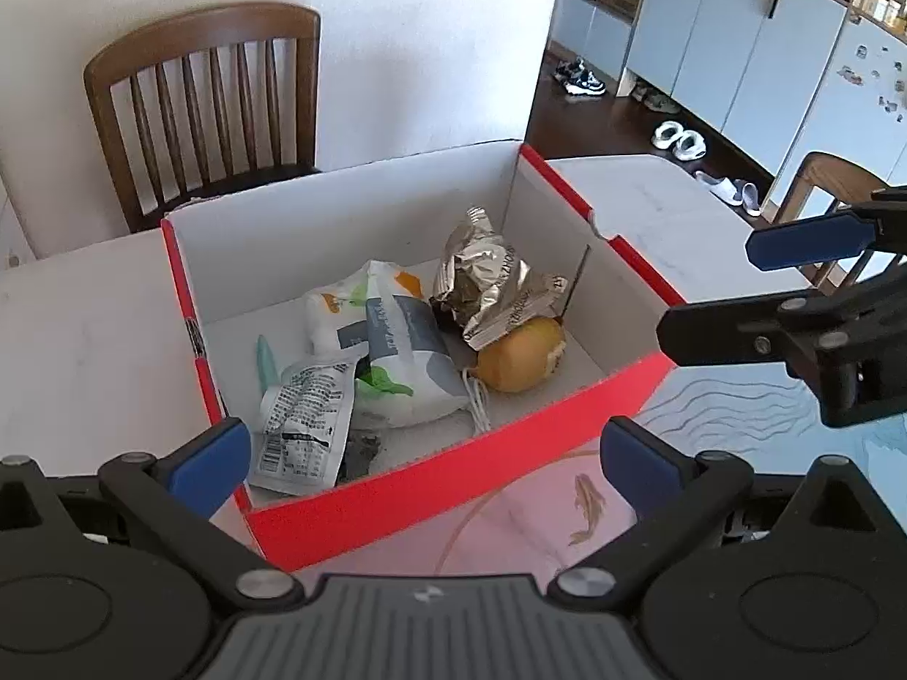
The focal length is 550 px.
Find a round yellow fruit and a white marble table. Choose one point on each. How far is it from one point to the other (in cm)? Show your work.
Round yellow fruit: pixel (520, 364), depth ≈ 35.5 cm
White marble table: pixel (30, 331), depth ≈ 37.4 cm
Gap across the image ≈ 39.6 cm
Depth gap = 37.4 - 35.5 = 1.9 cm
Total distance = √(gap across the image² + depth gap²) = √(39.6² + 1.9²) = 39.6 cm
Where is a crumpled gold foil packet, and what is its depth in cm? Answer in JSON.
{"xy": [491, 280], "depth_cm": 35.6}
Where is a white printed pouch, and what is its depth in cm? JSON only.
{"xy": [389, 346], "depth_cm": 35.0}
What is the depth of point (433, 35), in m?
1.14
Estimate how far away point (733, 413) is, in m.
0.40
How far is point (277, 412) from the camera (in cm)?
33.2
